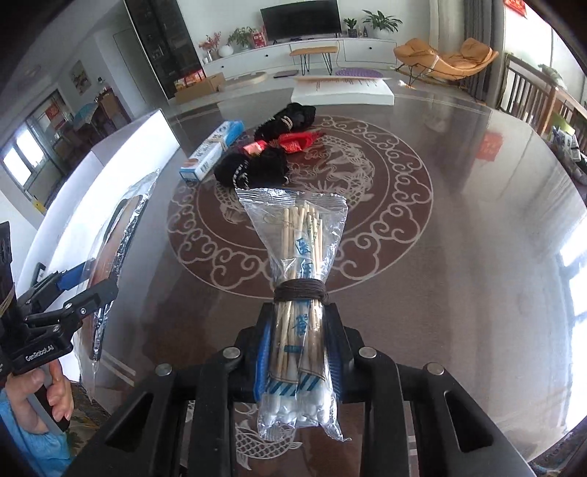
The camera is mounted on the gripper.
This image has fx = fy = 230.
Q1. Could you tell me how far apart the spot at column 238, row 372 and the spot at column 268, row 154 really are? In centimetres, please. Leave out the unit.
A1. 24.6

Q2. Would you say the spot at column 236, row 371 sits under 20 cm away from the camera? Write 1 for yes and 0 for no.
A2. 1

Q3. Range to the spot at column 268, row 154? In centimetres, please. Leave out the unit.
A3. 25.7

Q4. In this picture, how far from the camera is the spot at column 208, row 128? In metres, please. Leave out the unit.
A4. 0.427

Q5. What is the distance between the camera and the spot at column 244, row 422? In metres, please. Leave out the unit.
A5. 0.148

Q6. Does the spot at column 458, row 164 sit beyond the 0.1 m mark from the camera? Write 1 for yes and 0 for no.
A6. 1

